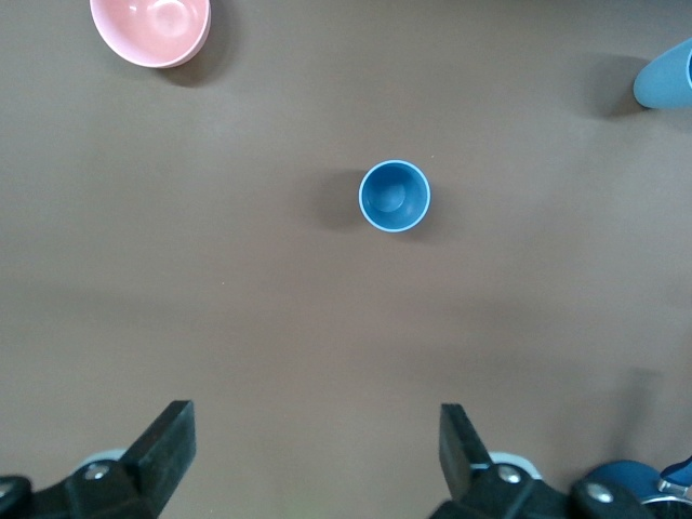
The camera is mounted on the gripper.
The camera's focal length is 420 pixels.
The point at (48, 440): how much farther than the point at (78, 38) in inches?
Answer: 4.4 in.
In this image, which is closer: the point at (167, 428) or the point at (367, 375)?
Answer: The point at (167, 428).
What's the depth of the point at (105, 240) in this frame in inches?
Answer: 23.0 in.
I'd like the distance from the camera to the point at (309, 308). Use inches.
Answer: 23.6 in.
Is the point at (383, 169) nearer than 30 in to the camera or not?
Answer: Yep.
